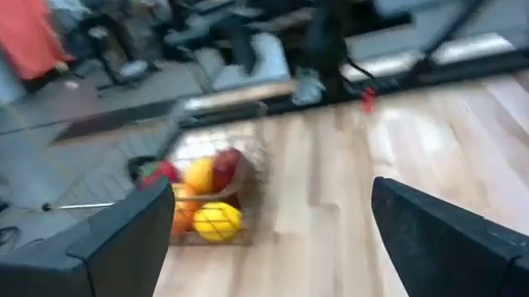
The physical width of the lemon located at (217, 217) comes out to 2.7 inches.
